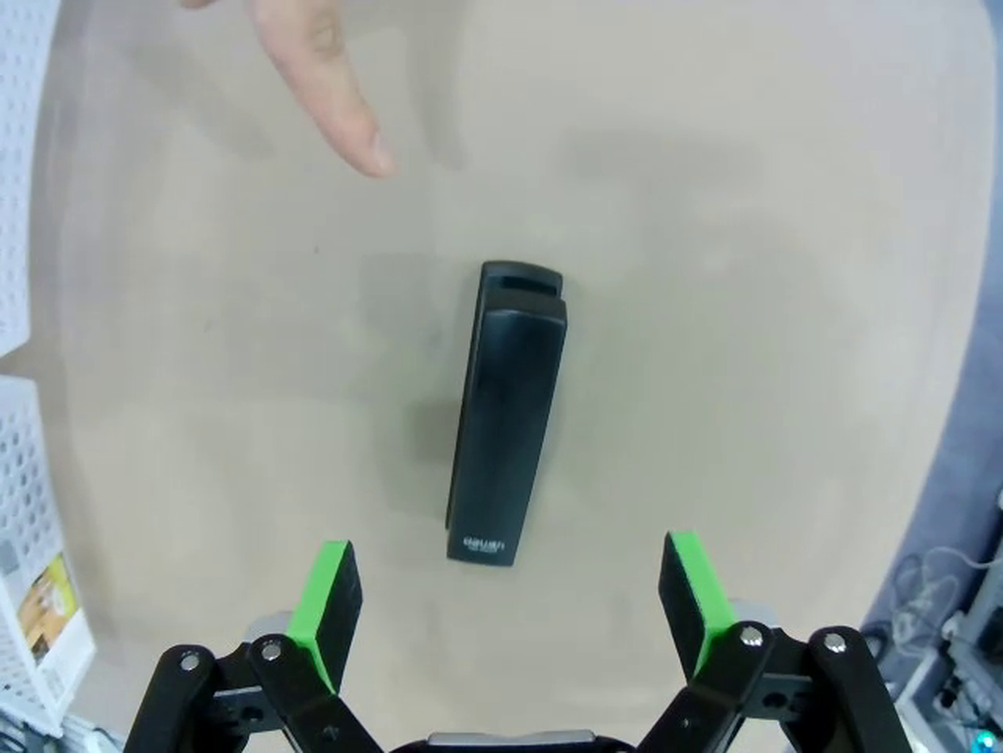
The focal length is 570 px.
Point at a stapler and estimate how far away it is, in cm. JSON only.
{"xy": [506, 416], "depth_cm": 18.9}
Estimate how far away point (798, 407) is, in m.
0.244
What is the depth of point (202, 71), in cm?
19.4
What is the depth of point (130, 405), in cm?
23.6
